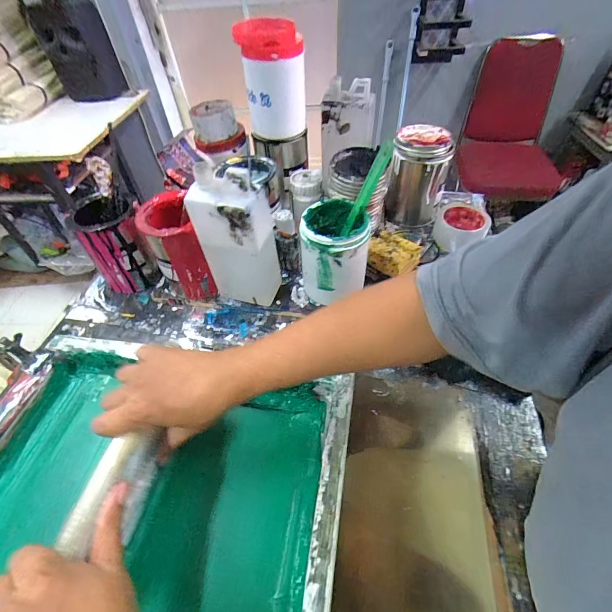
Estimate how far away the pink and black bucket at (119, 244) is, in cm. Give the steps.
Edges: (92, 195), (136, 294)
Actual span ~ 18.8 cm
Apparent span = sqrt((136 - 92)**2 + (294 - 195)**2) = 108 px
Focal length ~ 330 px
Distance = focal length * actual span / apparent span = 330 * 18.8 / 108 = 57.4 cm
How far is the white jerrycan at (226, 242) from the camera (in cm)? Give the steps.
Edges: (208, 162), (265, 306)
Actual span ~ 22.6 cm
Apparent span = sqrt((265 - 208)**2 + (306 - 162)**2) = 155 px
Distance = focal length * actual span / apparent span = 330 * 22.6 / 155 = 48.1 cm
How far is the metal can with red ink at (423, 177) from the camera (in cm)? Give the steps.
Edges: (427, 124), (410, 229)
Actual span ~ 21.5 cm
Apparent span = sqrt((427 - 410)**2 + (229 - 124)**2) = 106 px
Distance = focal length * actual span / apparent span = 330 * 21.5 / 106 = 66.9 cm
